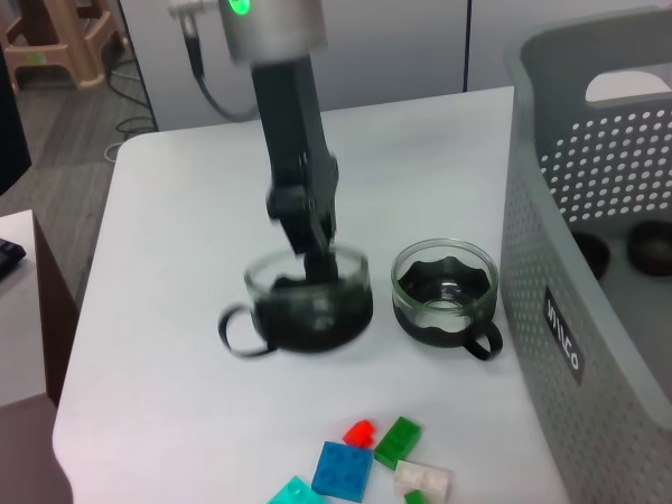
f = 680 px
distance camera to the spot at (x=134, y=269): 58 cm
direct distance the spot at (x=354, y=56)–the spot at (x=446, y=223): 31 cm
the spot at (x=70, y=20) observed depth: 216 cm
